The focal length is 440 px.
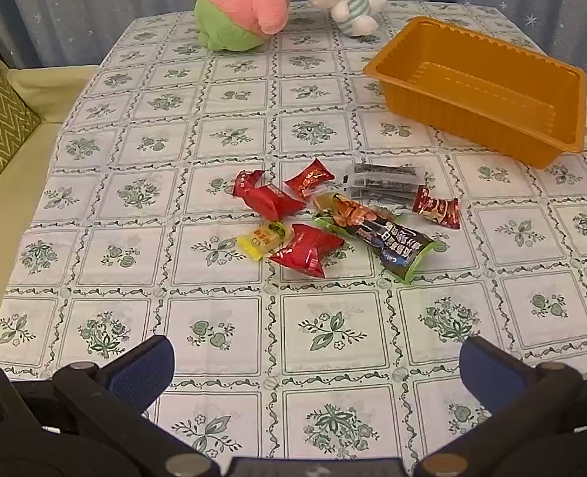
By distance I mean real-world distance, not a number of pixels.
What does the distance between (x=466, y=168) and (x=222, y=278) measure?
0.962 ft

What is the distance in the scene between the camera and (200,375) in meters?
0.334

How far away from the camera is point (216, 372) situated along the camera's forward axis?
0.335m

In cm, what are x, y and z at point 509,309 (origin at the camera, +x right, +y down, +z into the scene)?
(19.0, 6.4, 35.1)

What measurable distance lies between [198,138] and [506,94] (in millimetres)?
434

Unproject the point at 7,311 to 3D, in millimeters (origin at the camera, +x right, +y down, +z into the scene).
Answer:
(-290, 74, 372)

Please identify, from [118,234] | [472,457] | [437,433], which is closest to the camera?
[472,457]

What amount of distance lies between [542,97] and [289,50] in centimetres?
39.5

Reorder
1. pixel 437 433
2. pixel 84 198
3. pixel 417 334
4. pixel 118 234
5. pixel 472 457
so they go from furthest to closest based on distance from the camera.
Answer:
1. pixel 84 198
2. pixel 118 234
3. pixel 417 334
4. pixel 437 433
5. pixel 472 457

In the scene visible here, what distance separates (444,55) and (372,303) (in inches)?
16.83

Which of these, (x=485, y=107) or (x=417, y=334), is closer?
(x=417, y=334)

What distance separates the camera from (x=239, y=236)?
0.420m

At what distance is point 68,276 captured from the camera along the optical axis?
1.307ft

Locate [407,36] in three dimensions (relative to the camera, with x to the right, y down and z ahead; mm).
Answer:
(155, -280, 546)

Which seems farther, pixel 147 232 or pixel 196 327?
pixel 147 232

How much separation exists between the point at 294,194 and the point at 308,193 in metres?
0.016

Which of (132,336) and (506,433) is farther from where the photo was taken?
(132,336)

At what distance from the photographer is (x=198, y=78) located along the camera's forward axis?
611 millimetres

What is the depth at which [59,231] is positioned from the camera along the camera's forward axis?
0.435m

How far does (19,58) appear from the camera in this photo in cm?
115.6

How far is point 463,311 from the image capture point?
13.98 inches

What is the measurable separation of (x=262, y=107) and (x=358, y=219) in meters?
0.248

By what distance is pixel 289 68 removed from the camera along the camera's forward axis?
61.4 centimetres
